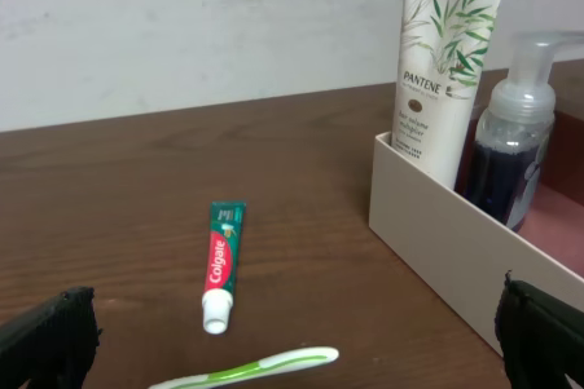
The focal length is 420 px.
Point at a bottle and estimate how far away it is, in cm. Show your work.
Location: (516, 122)
Edge pixels: (489, 100), (551, 128)
Span in pixels = √((551 - 489)² + (128 - 100)²) = 68 px
Real span ≈ 5.1 cm
Depth = focal length × real span / span in pixels = 420 × 5.1 / 68 = 31.5 cm
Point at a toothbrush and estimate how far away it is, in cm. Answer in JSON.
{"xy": [303, 358], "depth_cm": 26.0}
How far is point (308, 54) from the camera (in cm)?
61.0
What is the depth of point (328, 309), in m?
0.30
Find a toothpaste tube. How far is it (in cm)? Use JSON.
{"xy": [225, 210], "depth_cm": 38.5}
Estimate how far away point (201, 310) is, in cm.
30.3
